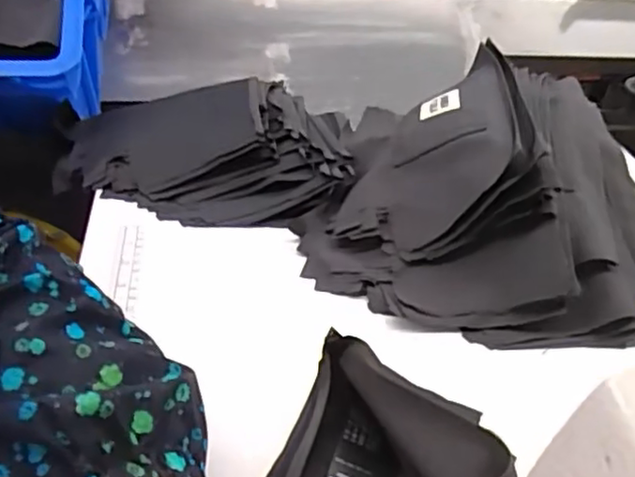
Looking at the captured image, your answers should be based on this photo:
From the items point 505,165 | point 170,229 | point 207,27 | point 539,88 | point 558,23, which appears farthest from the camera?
point 558,23

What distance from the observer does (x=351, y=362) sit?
1.163ft

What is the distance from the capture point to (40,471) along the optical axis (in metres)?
0.271

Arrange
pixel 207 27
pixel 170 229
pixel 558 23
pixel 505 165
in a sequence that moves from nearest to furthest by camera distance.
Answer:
pixel 505 165
pixel 170 229
pixel 207 27
pixel 558 23

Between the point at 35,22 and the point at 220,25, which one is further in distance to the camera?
the point at 220,25

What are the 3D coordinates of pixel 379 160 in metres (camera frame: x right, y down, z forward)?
(0.053, -0.066, 0.549)

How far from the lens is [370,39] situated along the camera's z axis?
920mm

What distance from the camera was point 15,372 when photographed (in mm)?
297

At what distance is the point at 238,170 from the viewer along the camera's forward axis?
0.559 m

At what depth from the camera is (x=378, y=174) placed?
21.10 inches

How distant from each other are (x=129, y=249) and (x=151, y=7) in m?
0.521

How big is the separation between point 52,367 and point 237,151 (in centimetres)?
30.1

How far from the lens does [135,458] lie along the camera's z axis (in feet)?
0.903

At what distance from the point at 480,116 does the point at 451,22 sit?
500 millimetres

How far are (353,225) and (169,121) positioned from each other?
0.747 feet

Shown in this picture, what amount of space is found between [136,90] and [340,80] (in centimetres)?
26.4

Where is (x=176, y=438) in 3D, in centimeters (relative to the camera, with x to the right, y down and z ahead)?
(-6.3, 9.0, 29.4)

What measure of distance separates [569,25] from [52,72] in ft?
2.575

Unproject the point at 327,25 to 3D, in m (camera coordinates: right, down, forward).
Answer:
(0.015, -0.303, 0.925)

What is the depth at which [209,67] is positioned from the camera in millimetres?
854

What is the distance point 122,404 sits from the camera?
0.918 ft

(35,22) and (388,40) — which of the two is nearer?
(35,22)

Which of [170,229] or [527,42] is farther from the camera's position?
[527,42]
